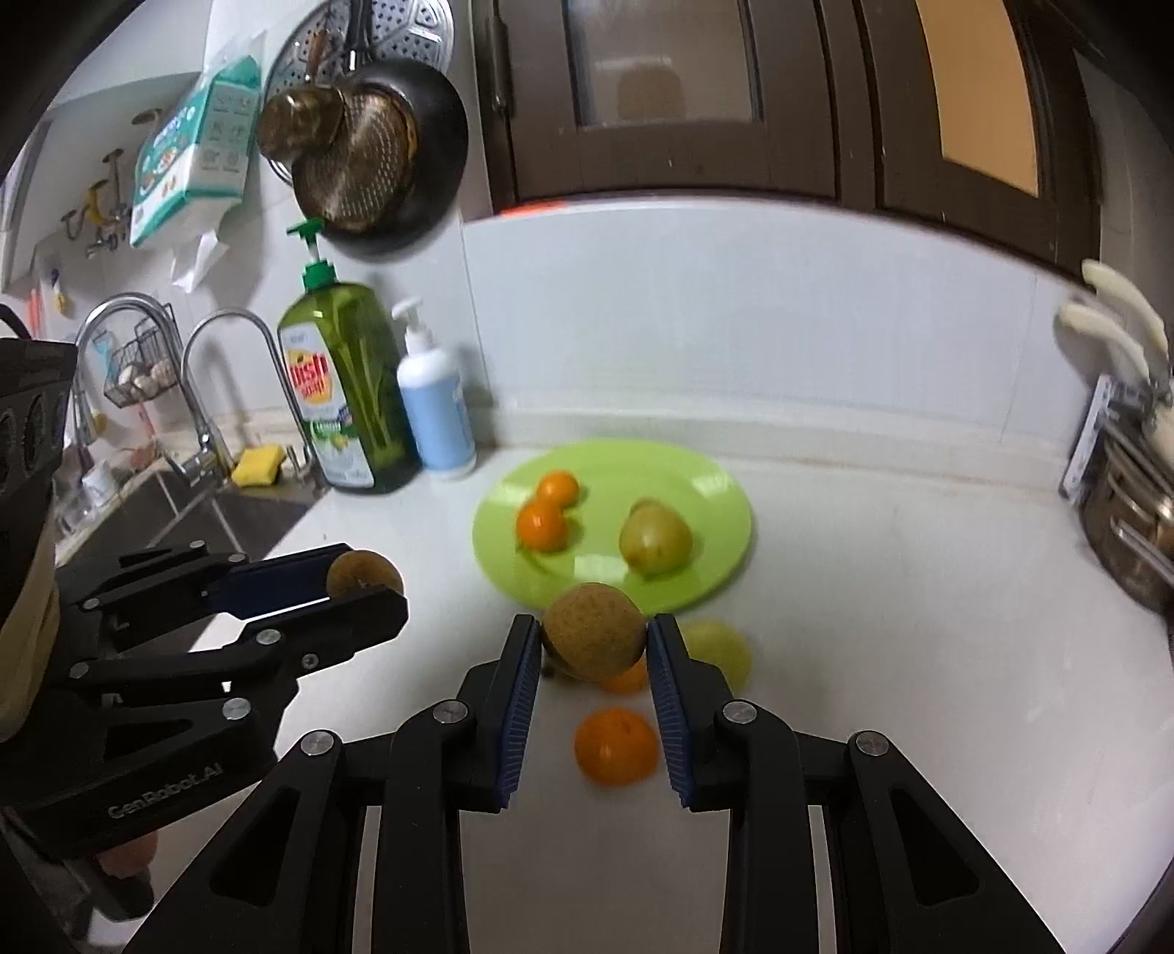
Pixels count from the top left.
### Wedging a spacer between the yellow-green pear and the brown round fruit at (364, 573), should it be placed just right or left of the yellow-green pear in the image? Answer in JSON.
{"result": "left"}

### With a gradient filter shading the upper part of the frame, which of the yellow-green pear or the green dish soap bottle at (345, 390) receives heavier shading? Answer in JSON.
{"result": "the green dish soap bottle"}

### If someone who confuses left with right were asked to point at the object on the right here, which would they point at, the white-blue pump bottle at (434, 404) or the yellow-green pear? Answer in JSON.
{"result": "the white-blue pump bottle"}

### A scanner reads this picture one horizontal line at a time, beginning with the top line. Which of the brown round fruit at (364, 573) or the white-blue pump bottle at (434, 404) does it reach first? Answer in JSON.
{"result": "the white-blue pump bottle"}

### Applying a synthetic depth-of-field filter focused right near the lens, which would lose less detail, the brown round fruit at (364, 573) or the yellow-green pear? Answer in JSON.
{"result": "the brown round fruit"}

### Would a student be correct in claiming the camera is closer to the brown round fruit at (364, 573) than to the yellow-green pear? Answer in JSON.
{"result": "yes"}

